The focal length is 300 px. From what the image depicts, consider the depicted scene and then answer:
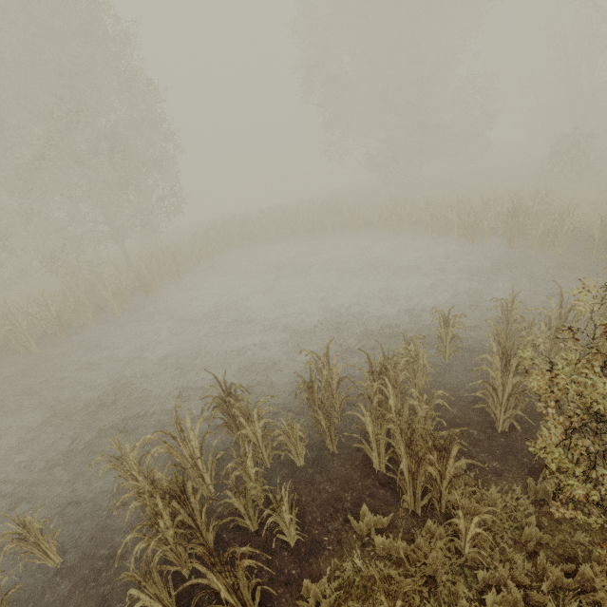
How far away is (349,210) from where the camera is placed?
18572 mm

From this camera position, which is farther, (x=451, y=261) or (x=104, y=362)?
(x=451, y=261)

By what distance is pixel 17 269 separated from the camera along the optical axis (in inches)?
692

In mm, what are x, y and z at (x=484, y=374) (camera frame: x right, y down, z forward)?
(4037, 1580, 6772)

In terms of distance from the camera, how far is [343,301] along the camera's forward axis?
1135 cm

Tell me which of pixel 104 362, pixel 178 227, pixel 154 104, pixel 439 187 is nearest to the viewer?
pixel 104 362

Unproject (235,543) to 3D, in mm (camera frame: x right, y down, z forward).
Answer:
(-1047, 3671, 4644)

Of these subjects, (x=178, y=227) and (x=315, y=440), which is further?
(x=178, y=227)

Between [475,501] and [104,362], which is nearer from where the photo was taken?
[475,501]

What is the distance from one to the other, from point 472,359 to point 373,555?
4858 millimetres

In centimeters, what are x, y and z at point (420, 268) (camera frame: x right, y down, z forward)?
(488, -148, 1271)

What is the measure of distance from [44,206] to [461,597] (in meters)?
22.8

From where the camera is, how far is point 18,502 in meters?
6.07

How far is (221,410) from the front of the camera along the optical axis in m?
5.60

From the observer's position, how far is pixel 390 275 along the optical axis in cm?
1269

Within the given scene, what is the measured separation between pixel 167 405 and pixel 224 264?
11.8 meters

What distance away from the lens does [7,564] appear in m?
5.03

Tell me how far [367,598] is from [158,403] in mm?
6371

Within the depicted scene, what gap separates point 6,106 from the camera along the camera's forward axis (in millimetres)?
14450

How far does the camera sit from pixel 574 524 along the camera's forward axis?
4.06m

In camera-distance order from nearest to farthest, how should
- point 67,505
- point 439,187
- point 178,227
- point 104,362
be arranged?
point 67,505, point 104,362, point 439,187, point 178,227

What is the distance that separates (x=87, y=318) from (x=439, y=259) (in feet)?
51.0
